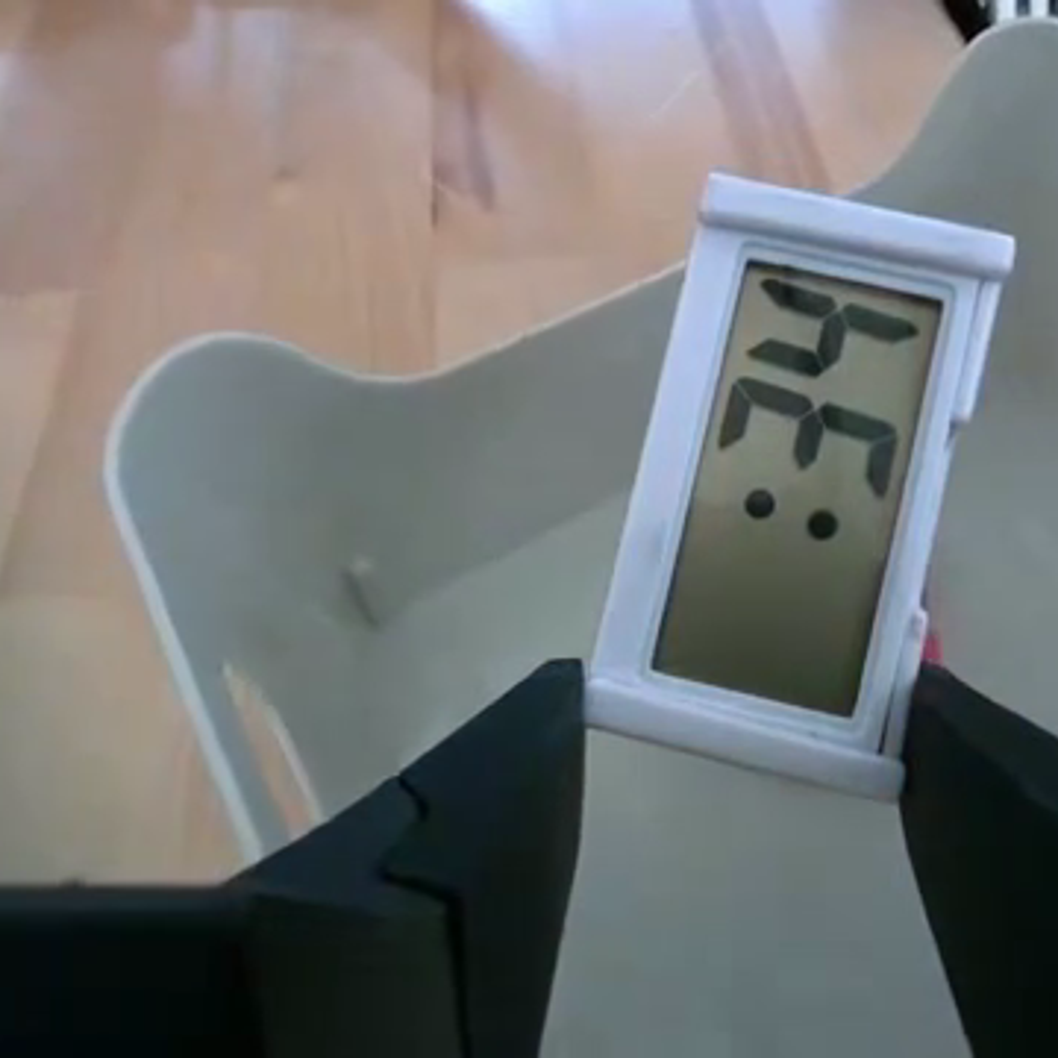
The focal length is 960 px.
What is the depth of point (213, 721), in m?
0.100
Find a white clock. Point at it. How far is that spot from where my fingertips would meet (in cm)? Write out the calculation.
Where the fingertips would meet: pixel (734, 705), depth ≈ 11.0 cm
White clock: pixel (759, 648), depth ≈ 10.1 cm
Ahead = object depth - fingertip depth = 10.1 - 11.0 = -0.9 cm
Right of the fingertips ≈ 0.2 cm
Down from the fingertips ≈ -0.7 cm
Distance = sqrt(ahead^2 + right^2 + down^2) = sqrt((-0.9)^2 + 0.2^2 + (-0.7)^2) = 1.2 cm
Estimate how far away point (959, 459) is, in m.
0.224
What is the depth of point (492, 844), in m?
0.066
